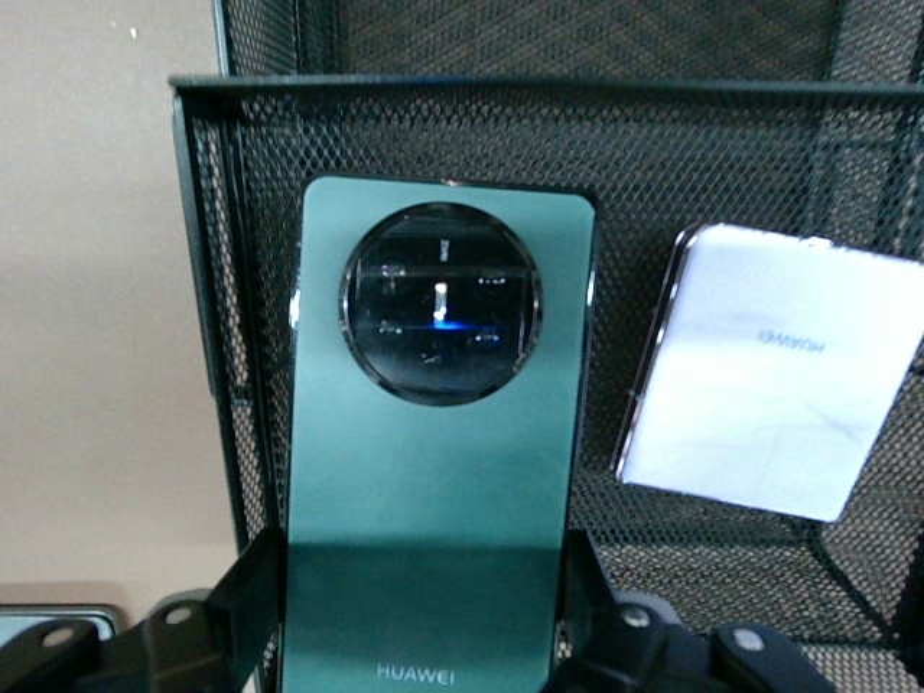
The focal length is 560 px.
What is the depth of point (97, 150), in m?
0.282
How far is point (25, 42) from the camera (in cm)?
26.8
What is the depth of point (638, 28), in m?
0.264
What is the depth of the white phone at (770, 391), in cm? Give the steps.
Physical size ≈ 8.5 cm
Endpoints: (743, 506), (806, 239)
Size in pixels = √((806 − 743)² + (506 − 239)²) = 274 px
Depth = focal length × physical size ÷ size in pixels = 560 × 8.5 ÷ 274 = 17.4 cm
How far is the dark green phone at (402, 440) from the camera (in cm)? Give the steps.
Physical size ≈ 6.8 cm
Endpoints: (291, 433), (571, 452)
Size in pixels = √((571 − 291)² + (452 − 433)²) = 281 px
Depth = focal length × physical size ÷ size in pixels = 560 × 6.8 ÷ 281 = 13.6 cm
